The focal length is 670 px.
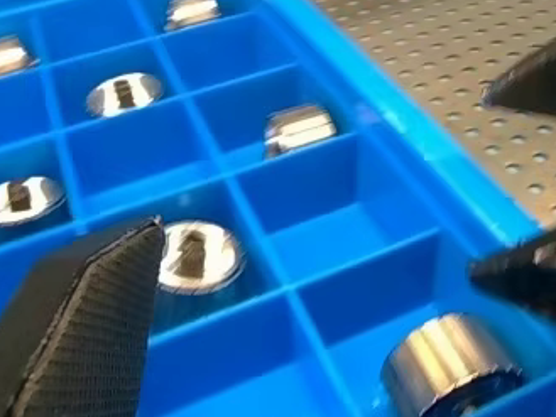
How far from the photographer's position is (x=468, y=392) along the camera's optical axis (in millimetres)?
172

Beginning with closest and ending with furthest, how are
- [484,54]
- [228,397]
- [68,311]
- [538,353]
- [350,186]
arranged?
[68,311] < [538,353] < [228,397] < [350,186] < [484,54]

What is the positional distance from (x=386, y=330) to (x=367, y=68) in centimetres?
9.7

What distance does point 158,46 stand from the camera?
0.988 ft

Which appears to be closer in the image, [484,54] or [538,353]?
[538,353]

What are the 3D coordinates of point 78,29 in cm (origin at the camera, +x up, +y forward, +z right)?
(9.1, 33.5, -10.1)

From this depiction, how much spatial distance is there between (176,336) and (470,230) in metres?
0.088

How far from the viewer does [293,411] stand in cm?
20.7

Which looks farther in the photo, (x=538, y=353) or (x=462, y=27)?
(x=462, y=27)

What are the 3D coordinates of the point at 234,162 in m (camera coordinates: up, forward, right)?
(0.020, 0.287, -0.019)

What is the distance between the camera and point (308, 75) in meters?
0.278

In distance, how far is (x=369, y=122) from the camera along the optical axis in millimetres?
237

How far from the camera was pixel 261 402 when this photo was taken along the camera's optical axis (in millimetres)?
210

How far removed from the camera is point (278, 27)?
29.7cm

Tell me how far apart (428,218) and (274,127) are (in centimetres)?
7.7

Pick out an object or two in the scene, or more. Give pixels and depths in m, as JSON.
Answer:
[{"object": "roller", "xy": [448, 372], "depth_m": 0.172}]

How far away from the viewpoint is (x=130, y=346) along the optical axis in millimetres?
92

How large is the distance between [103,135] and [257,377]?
0.376 feet
